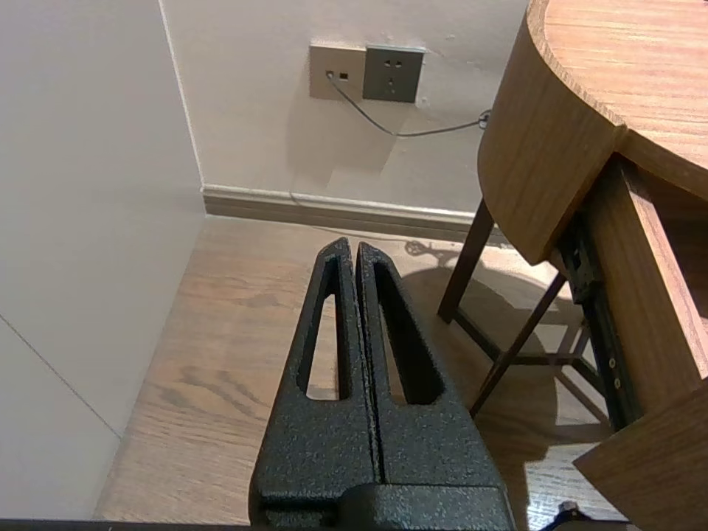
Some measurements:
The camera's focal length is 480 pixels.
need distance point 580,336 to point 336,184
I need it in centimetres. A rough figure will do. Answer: 49 cm
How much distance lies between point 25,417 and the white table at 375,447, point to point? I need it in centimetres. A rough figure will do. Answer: Not in view
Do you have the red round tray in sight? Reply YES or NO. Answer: NO
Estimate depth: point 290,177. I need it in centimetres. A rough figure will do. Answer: 86 cm
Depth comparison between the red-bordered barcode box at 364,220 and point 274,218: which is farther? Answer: Not in view
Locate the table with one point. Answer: 549,147
